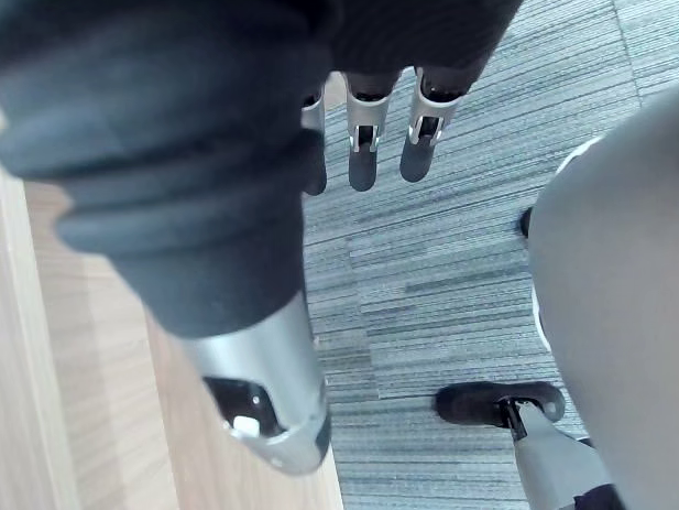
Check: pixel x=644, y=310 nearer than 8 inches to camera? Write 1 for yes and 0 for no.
1
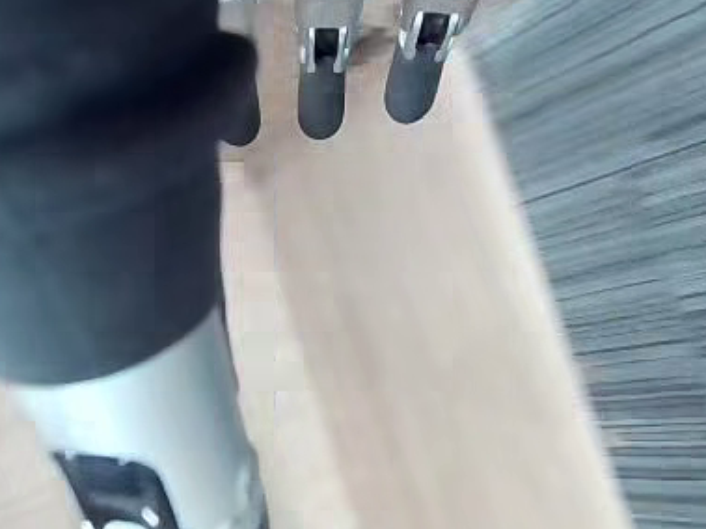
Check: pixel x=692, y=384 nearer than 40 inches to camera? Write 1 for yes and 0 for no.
1
